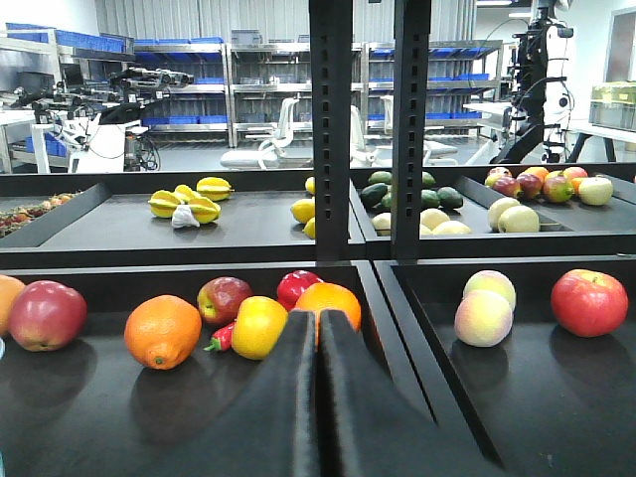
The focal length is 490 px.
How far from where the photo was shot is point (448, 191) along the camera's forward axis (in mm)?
1333

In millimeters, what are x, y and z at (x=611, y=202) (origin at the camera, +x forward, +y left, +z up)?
(1397, -810, 56)

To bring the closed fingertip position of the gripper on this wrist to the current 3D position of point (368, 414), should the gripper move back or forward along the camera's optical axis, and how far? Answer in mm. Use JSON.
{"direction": "back", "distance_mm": 45}

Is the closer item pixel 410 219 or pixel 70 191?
pixel 410 219

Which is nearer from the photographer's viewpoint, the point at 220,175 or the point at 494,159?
the point at 220,175

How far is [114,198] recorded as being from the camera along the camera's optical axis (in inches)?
60.20

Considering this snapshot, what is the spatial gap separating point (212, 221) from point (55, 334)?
603 mm

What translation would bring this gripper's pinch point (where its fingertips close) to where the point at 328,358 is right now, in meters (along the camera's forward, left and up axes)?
(-0.026, -0.001, 0.004)

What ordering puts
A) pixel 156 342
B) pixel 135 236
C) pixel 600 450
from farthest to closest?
pixel 135 236, pixel 156 342, pixel 600 450

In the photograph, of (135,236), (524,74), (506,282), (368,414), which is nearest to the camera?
(368,414)

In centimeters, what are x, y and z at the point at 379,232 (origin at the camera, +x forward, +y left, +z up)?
(98.9, -11.7, -1.9)

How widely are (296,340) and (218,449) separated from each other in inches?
1.44

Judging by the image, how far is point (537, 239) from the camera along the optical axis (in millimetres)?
903

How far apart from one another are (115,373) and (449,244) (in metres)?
0.58

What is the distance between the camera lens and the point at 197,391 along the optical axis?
59.3 centimetres

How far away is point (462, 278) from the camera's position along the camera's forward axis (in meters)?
0.79

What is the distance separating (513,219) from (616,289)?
14.67 inches

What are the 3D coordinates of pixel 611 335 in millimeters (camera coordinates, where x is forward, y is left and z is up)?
(695, -403, -157)

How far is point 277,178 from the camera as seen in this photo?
5.100 feet

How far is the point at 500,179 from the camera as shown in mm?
1380

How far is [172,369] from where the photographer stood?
64.0 cm

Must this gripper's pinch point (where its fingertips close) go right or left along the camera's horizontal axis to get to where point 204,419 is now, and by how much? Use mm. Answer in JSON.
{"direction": "left", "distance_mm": 127}

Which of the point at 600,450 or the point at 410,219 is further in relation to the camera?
the point at 410,219

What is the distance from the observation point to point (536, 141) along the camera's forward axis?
2.37m

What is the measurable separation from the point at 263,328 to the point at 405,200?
31.4cm

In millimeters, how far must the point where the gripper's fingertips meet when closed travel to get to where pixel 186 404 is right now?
506

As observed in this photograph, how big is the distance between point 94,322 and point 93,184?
89.2 centimetres
